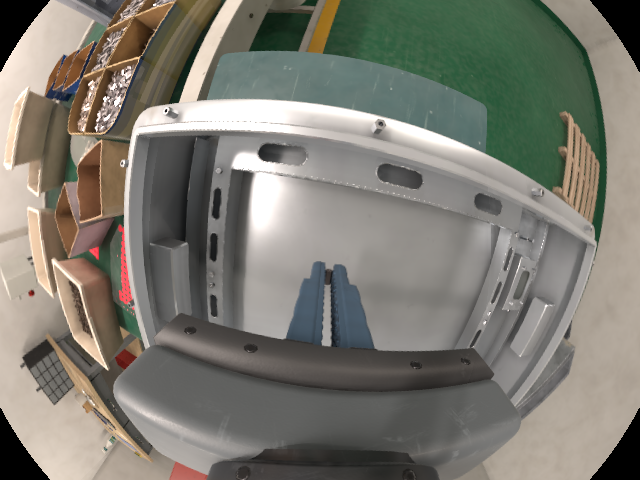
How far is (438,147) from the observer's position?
13.9cm

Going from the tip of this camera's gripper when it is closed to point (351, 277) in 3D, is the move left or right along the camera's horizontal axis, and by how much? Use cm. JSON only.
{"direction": "right", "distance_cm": 3.9}

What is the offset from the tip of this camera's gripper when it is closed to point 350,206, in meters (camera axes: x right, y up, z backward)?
(0.034, 0.079, -0.090)

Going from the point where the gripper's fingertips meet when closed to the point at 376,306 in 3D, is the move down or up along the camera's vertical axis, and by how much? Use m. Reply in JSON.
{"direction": "down", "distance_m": 0.073}

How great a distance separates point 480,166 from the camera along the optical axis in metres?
0.14

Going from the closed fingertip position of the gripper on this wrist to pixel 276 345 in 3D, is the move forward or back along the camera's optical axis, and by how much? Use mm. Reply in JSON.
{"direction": "back", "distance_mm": 137}

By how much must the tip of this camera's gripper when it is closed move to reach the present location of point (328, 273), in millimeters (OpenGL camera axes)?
(0, 3, 9)

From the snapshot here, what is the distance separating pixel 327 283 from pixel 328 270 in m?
0.01

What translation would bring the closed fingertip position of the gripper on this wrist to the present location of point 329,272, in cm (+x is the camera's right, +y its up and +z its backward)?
(0.1, 0.3, 0.9)

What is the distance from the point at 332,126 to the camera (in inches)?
5.49

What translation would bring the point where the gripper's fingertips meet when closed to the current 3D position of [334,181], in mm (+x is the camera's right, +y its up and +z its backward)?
(9, 102, -44)

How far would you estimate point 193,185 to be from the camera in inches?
10.51

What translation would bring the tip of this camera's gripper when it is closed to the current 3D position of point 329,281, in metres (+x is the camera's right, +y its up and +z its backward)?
(0.001, -0.005, 0.007)

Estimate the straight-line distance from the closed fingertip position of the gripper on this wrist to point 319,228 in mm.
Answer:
110

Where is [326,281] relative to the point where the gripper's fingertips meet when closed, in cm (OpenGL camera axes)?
(-0.2, -0.5, 0.7)

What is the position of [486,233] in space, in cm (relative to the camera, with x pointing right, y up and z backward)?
(28.3, 1.1, -29.5)

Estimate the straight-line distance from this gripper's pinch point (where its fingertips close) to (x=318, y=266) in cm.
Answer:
2.3

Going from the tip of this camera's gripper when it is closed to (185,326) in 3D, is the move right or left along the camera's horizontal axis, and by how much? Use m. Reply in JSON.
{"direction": "left", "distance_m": 0.058}
